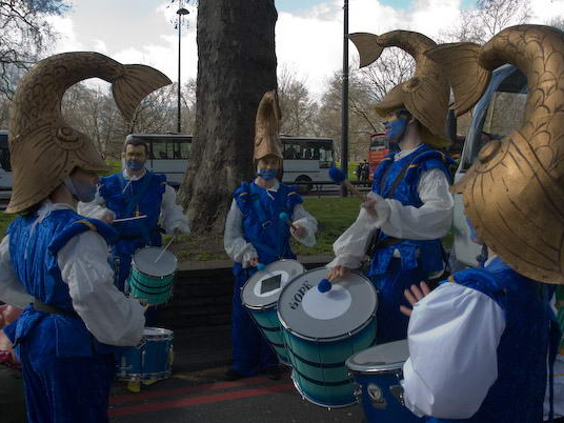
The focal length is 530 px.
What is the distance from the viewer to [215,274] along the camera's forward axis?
5.49m

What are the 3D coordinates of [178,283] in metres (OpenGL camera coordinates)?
(-1.06, -0.74, -5.39)

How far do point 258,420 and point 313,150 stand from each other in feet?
83.9

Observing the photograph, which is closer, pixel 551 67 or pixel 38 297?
pixel 551 67

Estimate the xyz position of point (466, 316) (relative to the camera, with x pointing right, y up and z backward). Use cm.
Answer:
(53, -30, -150)

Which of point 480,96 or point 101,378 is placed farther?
point 101,378

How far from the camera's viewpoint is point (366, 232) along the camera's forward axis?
3.03 meters

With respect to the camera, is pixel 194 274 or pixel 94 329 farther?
pixel 194 274

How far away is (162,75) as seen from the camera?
277cm

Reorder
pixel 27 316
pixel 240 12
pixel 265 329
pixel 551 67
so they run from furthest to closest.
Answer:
pixel 240 12, pixel 265 329, pixel 27 316, pixel 551 67

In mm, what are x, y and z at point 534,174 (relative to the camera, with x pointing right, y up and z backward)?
(699, 104, -1455)

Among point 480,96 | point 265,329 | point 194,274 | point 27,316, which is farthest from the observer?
point 194,274

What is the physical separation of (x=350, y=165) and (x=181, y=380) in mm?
53991

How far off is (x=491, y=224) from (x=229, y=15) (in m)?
6.37

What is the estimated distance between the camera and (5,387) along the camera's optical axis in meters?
2.96

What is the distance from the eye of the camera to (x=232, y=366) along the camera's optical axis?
15.5ft

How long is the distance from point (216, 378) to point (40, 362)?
8.26ft

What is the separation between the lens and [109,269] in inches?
86.2

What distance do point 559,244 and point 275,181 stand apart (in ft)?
10.3

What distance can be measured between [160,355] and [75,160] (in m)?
2.31

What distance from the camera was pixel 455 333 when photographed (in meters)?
1.49

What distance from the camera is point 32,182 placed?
235 centimetres

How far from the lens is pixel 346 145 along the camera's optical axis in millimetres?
15536
